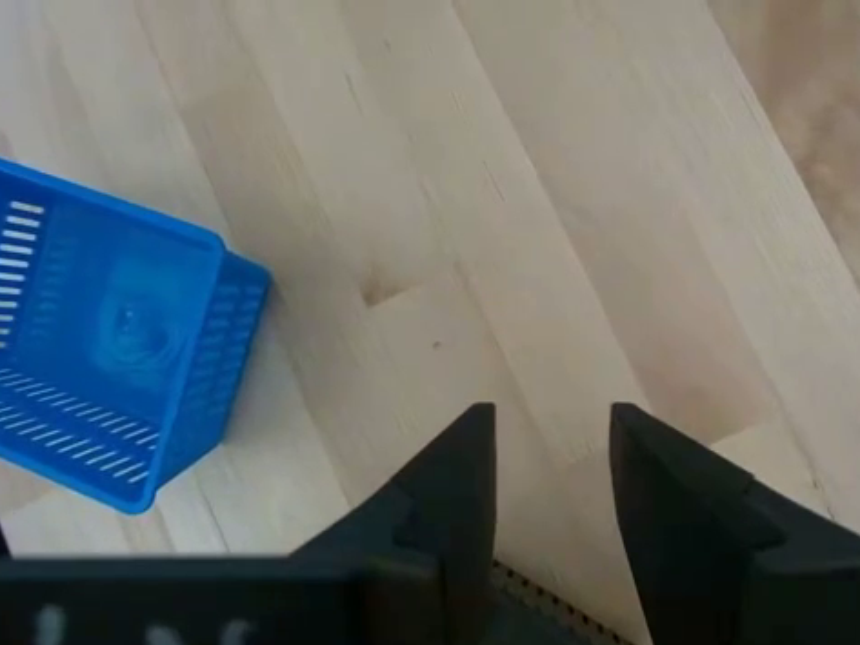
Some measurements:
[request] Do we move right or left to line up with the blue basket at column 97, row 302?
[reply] Left
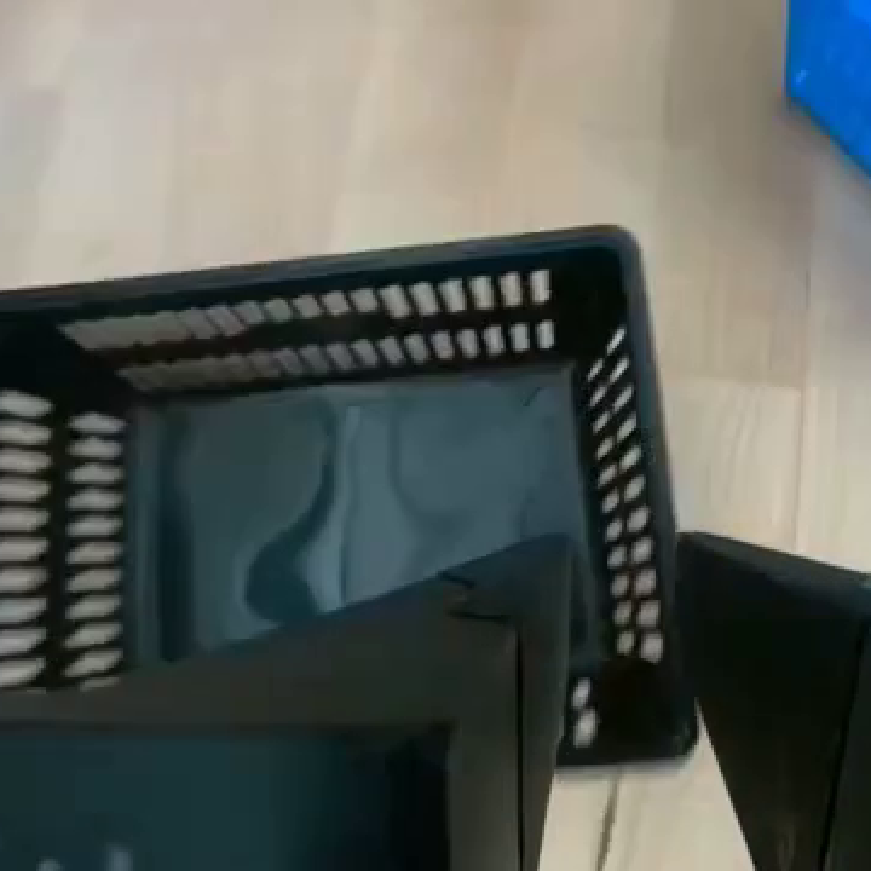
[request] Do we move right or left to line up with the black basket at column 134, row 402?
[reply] Left
